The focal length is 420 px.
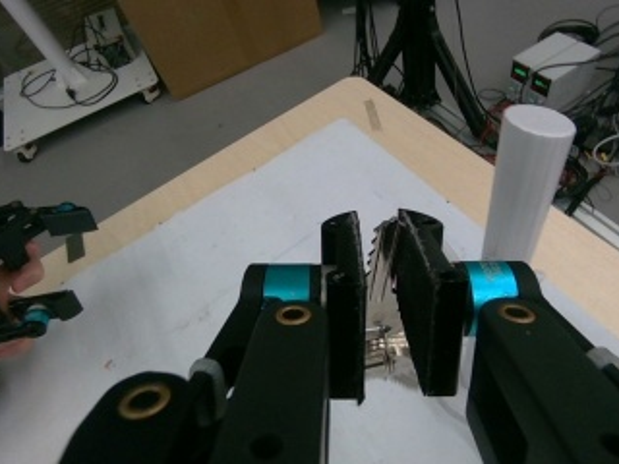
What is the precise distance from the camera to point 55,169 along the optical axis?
1.767m

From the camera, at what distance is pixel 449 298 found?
79 mm

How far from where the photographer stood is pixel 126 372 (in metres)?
0.399

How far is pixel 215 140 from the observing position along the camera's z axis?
165.6 cm

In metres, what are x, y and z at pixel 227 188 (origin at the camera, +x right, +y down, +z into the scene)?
(-0.098, -0.052, 0.514)

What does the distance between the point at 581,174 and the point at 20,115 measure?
7.126ft

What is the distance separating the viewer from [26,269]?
384 millimetres

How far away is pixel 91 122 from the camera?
1.915m

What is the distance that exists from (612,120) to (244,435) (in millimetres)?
1531

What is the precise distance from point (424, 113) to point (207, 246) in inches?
49.35

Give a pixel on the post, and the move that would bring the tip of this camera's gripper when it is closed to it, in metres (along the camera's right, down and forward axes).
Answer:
(529,184), offset (0.052, -0.023, 0.014)

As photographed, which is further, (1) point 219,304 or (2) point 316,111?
(2) point 316,111

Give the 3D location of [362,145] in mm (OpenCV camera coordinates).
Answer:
(65, -104, 503)

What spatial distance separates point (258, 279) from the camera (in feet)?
0.284

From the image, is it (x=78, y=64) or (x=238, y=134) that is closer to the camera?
(x=238, y=134)

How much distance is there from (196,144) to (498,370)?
1.708 meters

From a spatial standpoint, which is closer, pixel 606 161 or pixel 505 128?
pixel 505 128

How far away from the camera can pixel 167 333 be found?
0.413m
